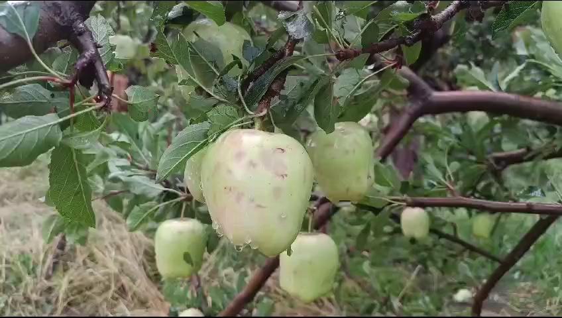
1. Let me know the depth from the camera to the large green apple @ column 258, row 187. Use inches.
21.1
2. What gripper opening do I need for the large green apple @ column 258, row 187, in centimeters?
7.3
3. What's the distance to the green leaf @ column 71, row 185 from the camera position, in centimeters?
58.0
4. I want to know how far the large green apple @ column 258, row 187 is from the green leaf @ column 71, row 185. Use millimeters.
142
